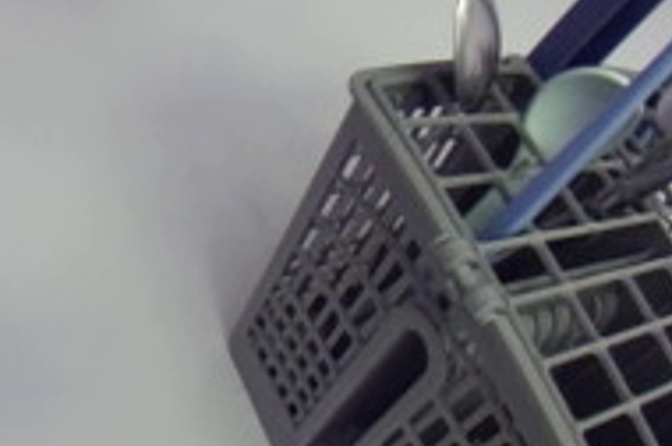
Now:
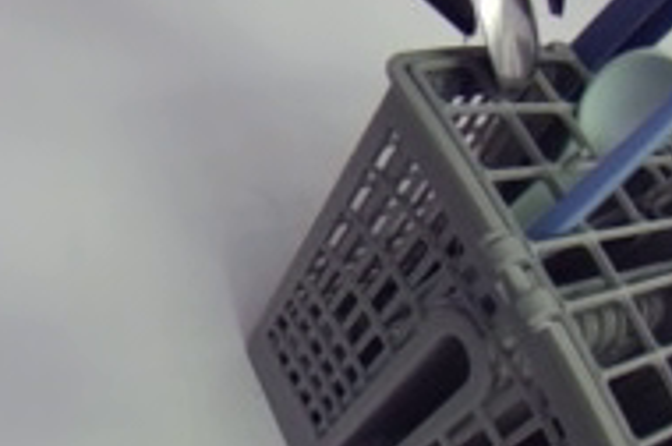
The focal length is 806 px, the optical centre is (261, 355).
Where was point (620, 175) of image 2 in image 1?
[562, 180]
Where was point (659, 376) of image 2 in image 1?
[600, 365]
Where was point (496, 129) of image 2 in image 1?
[453, 139]
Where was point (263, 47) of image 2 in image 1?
[245, 59]
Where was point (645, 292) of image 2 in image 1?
[589, 287]
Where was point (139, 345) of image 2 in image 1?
[127, 343]
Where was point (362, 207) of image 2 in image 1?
[331, 213]
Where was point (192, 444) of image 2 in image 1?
[177, 435]
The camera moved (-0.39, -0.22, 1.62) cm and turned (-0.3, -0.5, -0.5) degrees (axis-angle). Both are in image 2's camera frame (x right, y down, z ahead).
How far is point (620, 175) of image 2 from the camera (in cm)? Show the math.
In image 1: (562, 180)
Lens distortion: too large to triangulate
Estimated depth ≈ 13.8 cm
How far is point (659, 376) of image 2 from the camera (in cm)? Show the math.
In image 1: (600, 365)
Lens distortion: too large to triangulate
Estimated depth ≈ 14.0 cm
